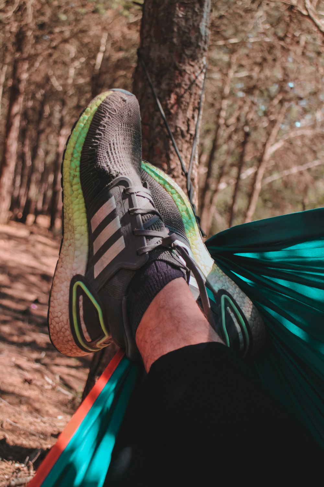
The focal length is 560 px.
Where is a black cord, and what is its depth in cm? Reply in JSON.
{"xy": [172, 138], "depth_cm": 79.2}
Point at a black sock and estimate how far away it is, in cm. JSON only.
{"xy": [147, 288], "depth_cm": 58.7}
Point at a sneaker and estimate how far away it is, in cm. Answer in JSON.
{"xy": [106, 231], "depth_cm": 64.3}
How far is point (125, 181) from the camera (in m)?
0.662
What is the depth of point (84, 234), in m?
0.664
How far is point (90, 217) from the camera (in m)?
0.662
